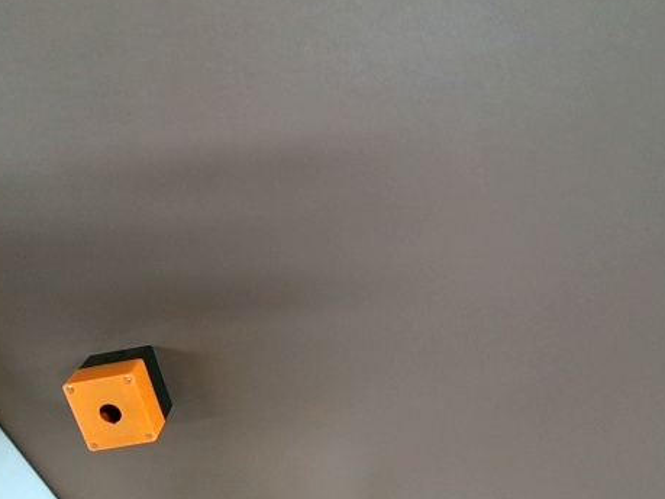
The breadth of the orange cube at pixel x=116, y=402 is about 90 millimetres.
